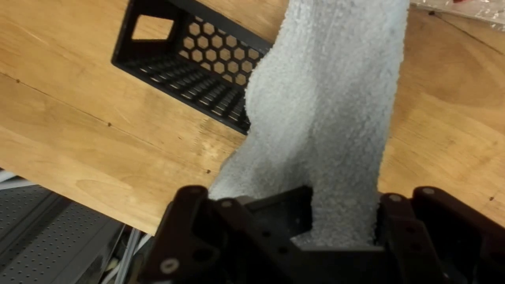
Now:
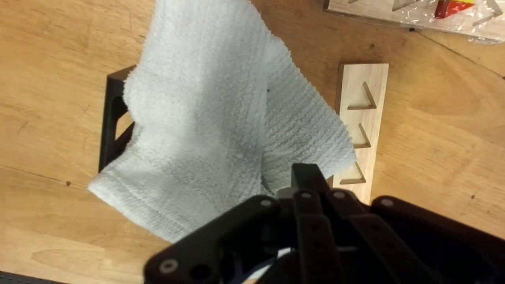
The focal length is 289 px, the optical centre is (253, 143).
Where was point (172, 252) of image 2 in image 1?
on the gripper
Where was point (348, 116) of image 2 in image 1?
hidden
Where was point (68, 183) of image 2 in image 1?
[109, 124]
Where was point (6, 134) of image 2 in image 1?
[69, 76]
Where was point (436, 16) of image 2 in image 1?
[453, 0]
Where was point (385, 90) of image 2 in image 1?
[399, 73]
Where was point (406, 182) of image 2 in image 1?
[415, 171]
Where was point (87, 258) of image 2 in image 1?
[116, 192]
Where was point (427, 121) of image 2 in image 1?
[443, 109]
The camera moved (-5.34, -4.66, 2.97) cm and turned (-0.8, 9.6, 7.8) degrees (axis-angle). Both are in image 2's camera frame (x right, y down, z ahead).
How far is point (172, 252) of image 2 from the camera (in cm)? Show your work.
In image 1: it moves with the camera, so can't triangulate
Estimated depth ≈ 9.1 cm
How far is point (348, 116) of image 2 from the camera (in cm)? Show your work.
In image 1: hidden, so can't triangulate
Estimated depth ≈ 33.8 cm
